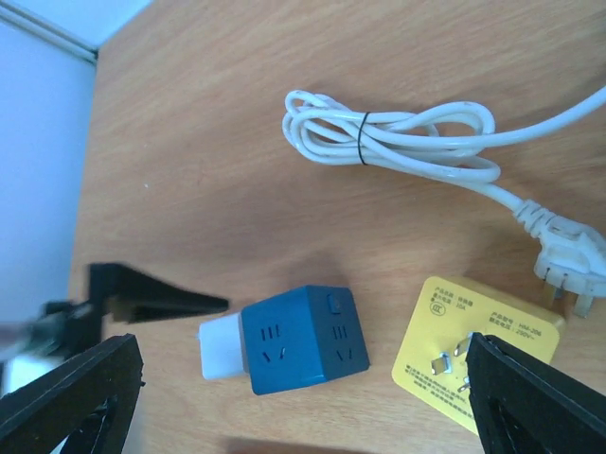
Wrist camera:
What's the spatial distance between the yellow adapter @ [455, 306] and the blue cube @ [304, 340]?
9.2 centimeters

